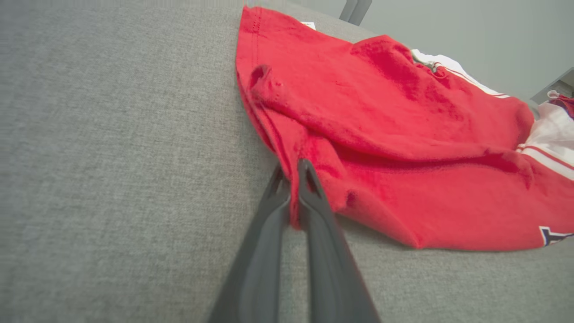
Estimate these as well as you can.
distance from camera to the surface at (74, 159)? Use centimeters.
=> 9.8
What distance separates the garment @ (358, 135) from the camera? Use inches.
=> 5.9
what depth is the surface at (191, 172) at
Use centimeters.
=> 11.2
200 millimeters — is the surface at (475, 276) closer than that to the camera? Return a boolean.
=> true
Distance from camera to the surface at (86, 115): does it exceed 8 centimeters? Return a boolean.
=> true
